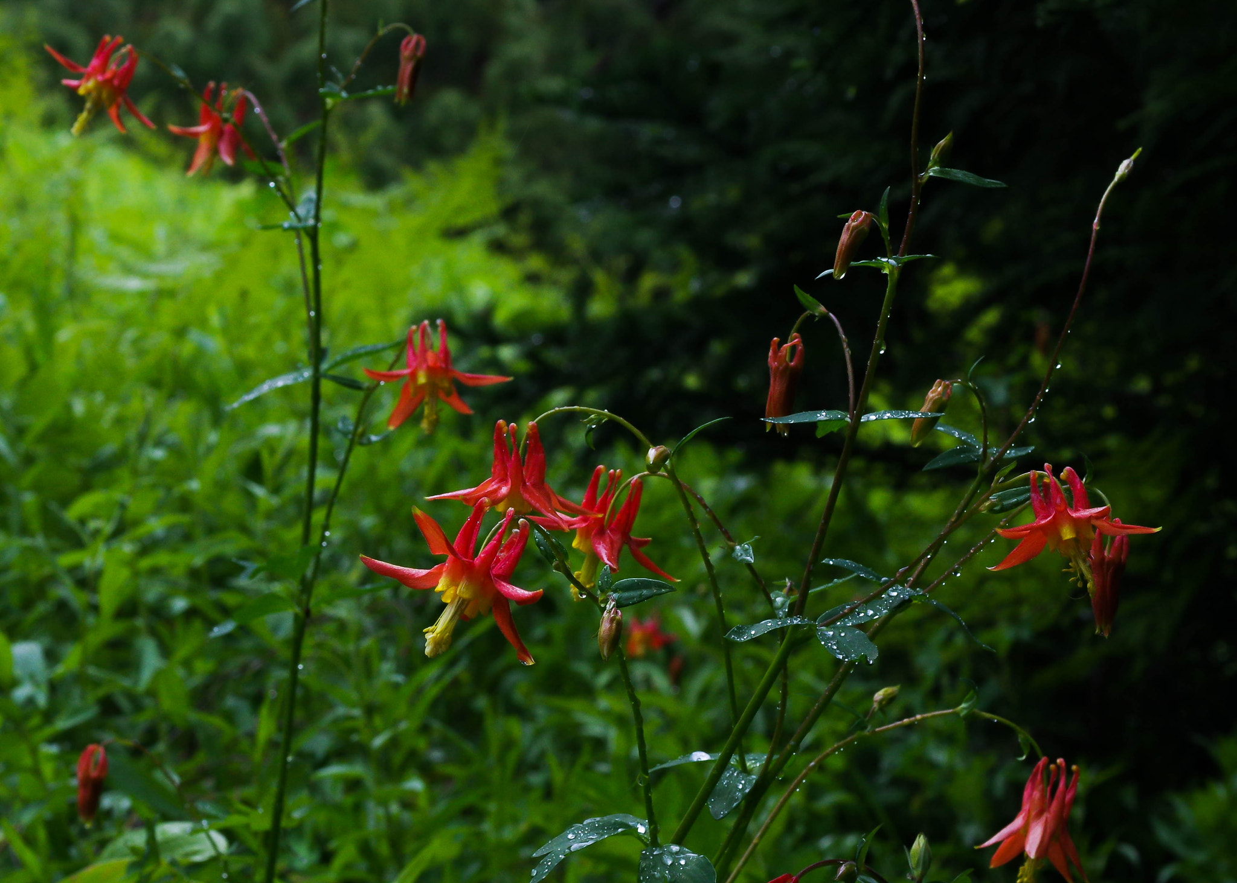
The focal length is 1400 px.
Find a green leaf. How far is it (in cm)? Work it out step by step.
Pixel: (168, 844)
Edge pixels: (104, 847), (226, 841)
Span in pixels = √((226 - 104)² + (847 - 841)²) = 122 px
Actual span ≈ 4.3 cm
Depth = focal length × actual span / span in pixels = 1400 × 4.3 / 122 = 49.3 cm
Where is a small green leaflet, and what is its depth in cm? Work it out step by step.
Pixel: (674, 866)
Edge pixels: (639, 863), (716, 872)
Span in pixels = √((716 - 639)² + (872 - 863)²) = 78 px
Actual span ≈ 1.8 cm
Depth = focal length × actual span / span in pixels = 1400 × 1.8 / 78 = 32.3 cm
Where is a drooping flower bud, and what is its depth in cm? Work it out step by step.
Pixel: (1106, 577)
Edge pixels: (1101, 634), (1114, 518)
Span in pixels = √((1114 - 1101)² + (634 - 518)²) = 117 px
Actual span ≈ 2.8 cm
Depth = focal length × actual span / span in pixels = 1400 × 2.8 / 117 = 33.5 cm
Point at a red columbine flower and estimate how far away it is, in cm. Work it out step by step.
Pixel: (468, 577)
Edge pixels: (412, 515), (532, 658)
Span in pixels = √((532 - 412)² + (658 - 515)²) = 187 px
Actual span ≈ 4.5 cm
Depth = focal length × actual span / span in pixels = 1400 × 4.5 / 187 = 33.7 cm
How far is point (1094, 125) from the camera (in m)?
0.634
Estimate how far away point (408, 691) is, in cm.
56.1
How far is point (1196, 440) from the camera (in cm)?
60.6
